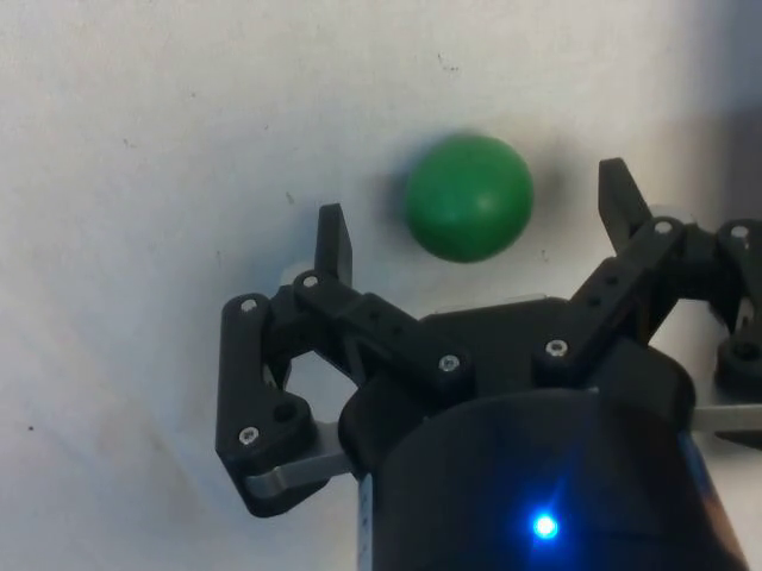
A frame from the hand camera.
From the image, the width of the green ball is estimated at 4.3 cm.
